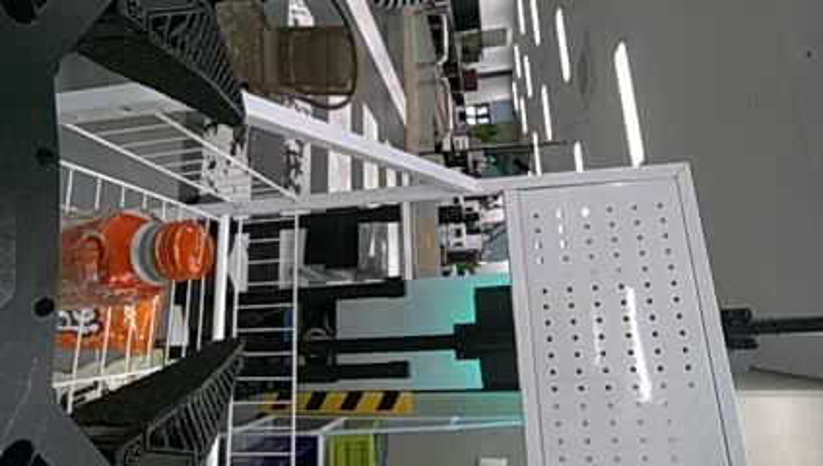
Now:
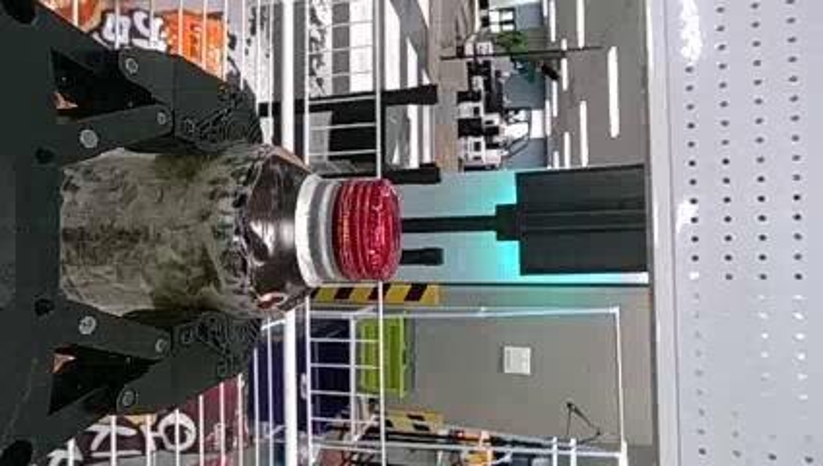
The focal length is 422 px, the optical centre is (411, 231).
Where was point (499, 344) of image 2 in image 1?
[474, 457]
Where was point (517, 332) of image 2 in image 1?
[492, 444]
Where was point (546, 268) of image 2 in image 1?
[506, 385]
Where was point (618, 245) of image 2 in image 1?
hidden
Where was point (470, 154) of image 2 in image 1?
[452, 240]
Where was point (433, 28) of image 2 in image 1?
[411, 127]
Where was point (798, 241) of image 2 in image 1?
[644, 444]
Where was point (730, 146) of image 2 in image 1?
[583, 358]
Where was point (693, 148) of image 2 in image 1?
[553, 359]
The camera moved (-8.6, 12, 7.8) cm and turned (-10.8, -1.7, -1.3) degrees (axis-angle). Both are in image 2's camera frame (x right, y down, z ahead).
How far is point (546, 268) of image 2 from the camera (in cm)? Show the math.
Same point in image 1: (506, 385)
Lens distortion: small
With the camera's turn undone = (506, 385) rotated by (10.8, 1.7, 1.3) degrees = (512, 303)
Parallax in y = 303 - 268 = 35 px
Pixels from centre = 303 - 231 = 72 px
Depth = (focal length * move down - pixels from centre * move ahead) / parallax = (422 * 12 - 72 * 7.8) / 35 = (5064 - 561.6) / 35 = 4502.4 / 35 = 128.6 cm
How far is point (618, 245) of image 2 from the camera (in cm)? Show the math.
Same point in image 1: hidden, so can't triangulate
Depth by eye: about 121.8 cm
